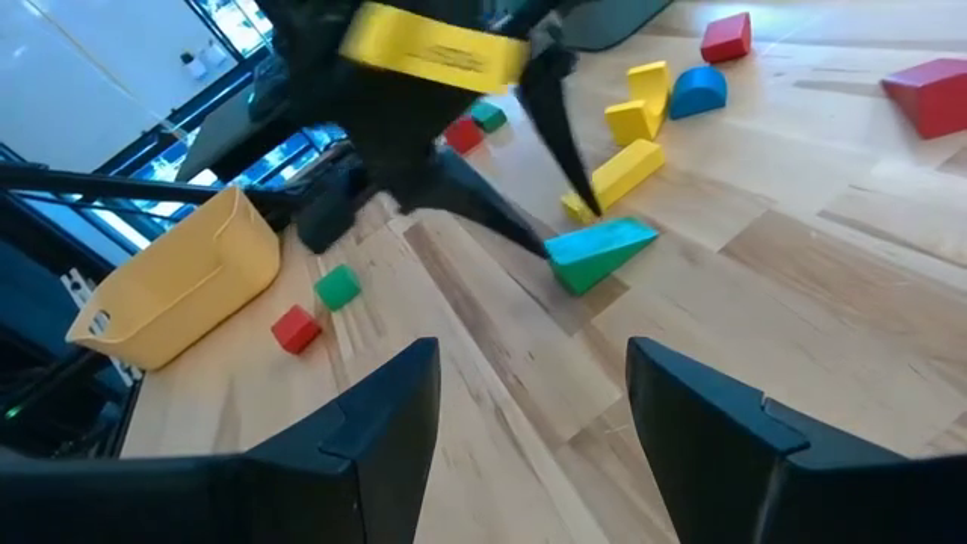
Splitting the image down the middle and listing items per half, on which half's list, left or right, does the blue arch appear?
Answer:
right
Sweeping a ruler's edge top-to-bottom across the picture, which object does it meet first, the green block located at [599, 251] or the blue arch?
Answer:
the blue arch
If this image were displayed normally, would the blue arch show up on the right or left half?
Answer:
right
